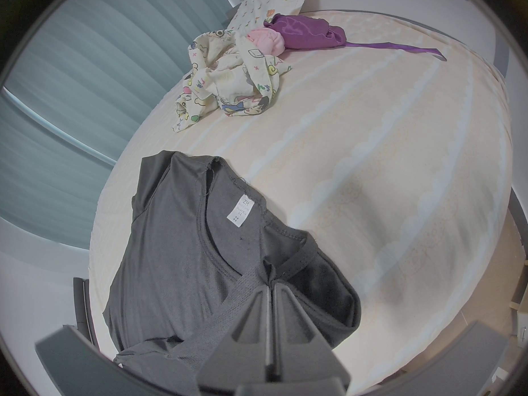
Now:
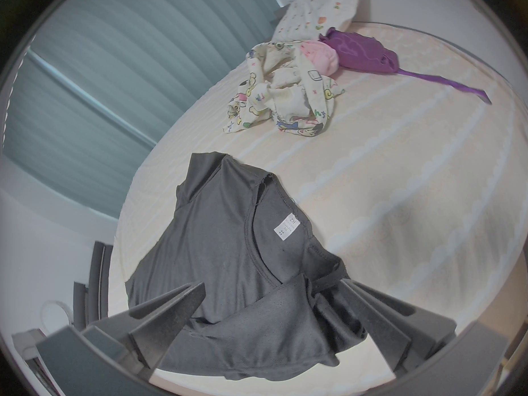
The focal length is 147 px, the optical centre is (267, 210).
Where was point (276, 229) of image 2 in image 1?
[229, 216]
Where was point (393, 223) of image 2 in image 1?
[362, 180]
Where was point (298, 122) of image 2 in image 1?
[243, 101]
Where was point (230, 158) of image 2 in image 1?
[178, 154]
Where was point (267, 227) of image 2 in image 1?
[221, 217]
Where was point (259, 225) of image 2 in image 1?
[212, 217]
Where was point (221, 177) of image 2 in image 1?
[171, 176]
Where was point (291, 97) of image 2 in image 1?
[233, 77]
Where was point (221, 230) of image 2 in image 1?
[175, 231]
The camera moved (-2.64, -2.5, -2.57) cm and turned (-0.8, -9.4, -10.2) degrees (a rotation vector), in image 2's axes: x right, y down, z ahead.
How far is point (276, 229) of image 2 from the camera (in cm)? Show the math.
Match in image 1: (229, 216)
Lens distortion: small
Without the rotation = (229, 216) rotated by (0.8, 9.4, 10.2) degrees = (254, 209)
Shift in x = 254 - 276 = -22 px
Pixels from centre = 254 - 267 = -13 px
Depth = (focal length × move right - pixels from centre × move ahead) / shift = (147 × (-2.64) - (-13) × (-2.57)) / (-22) = (-388.08 - 33.41) / (-22) = -421.49 / (-22) = 19.2 cm
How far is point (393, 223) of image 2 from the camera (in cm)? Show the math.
Match in image 1: (362, 180)
Lens distortion: too large to triangulate
Estimated depth ≈ 12.5 cm
